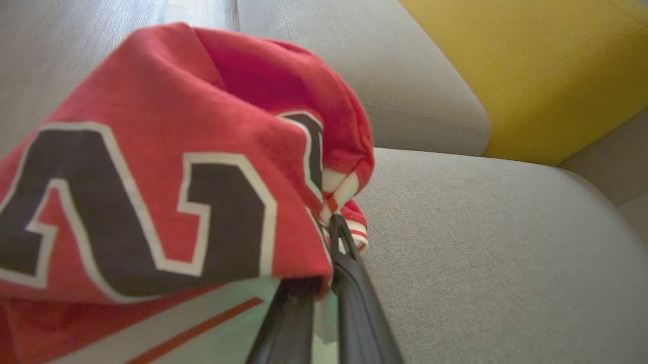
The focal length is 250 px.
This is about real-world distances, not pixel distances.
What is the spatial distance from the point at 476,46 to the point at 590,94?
0.321m

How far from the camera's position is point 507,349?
0.763 feet

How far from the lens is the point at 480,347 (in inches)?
8.85

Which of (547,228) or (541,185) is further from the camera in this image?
(541,185)

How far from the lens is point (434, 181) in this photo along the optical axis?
0.356 metres

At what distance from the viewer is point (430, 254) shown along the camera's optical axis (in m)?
0.270

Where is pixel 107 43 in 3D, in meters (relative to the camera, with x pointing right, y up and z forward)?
(-0.716, 0.464, 0.814)

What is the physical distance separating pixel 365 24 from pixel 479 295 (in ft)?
2.246

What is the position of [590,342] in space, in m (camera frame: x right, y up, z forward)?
(0.311, -0.187, 0.278)

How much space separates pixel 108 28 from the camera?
2.829ft

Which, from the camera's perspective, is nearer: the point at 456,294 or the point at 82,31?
the point at 456,294

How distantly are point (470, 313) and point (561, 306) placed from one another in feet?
0.513

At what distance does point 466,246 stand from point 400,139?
0.277 m

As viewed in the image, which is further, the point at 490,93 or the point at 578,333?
the point at 490,93

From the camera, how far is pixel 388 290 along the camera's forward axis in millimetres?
225

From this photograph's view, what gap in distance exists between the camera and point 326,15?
61.8cm

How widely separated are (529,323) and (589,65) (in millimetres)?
602

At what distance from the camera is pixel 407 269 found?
9.73 inches

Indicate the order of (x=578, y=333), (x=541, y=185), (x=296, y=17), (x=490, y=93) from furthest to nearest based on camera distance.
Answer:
(x=490, y=93) > (x=296, y=17) > (x=541, y=185) > (x=578, y=333)

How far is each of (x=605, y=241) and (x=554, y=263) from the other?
22.8 cm

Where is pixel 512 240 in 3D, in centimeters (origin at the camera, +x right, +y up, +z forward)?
(25.7, -7.9, 33.9)

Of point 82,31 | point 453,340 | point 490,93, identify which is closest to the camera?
point 453,340

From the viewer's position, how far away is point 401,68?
0.585 meters
